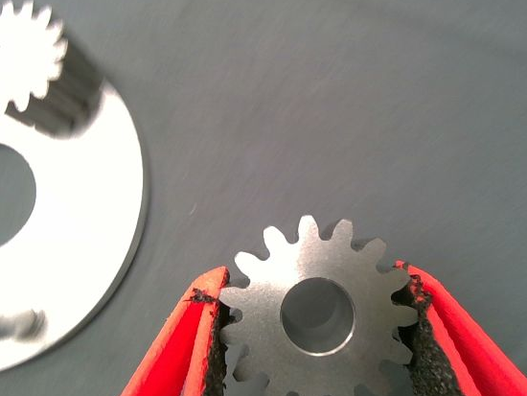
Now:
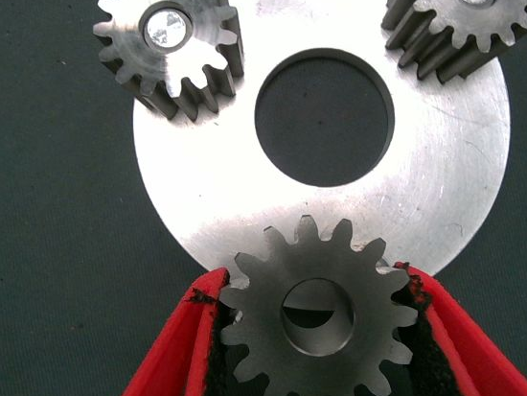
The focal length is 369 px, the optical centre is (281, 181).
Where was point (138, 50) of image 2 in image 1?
out of view
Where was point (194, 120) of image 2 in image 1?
out of view
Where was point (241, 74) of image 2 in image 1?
out of view
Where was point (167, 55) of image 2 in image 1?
out of view
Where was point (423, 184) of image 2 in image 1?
[73, 217]
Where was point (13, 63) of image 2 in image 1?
out of view
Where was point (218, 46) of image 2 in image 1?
out of view
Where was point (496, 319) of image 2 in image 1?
hidden
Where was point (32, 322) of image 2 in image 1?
out of view
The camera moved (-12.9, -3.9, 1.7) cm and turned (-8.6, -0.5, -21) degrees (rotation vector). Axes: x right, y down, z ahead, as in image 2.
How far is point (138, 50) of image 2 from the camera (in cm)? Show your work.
Match in image 1: out of view, so can't triangulate
Depth by eye ≈ 10.4 cm
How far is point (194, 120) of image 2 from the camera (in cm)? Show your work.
Match in image 1: out of view, so can't triangulate
Depth by eye ≈ 12.7 cm
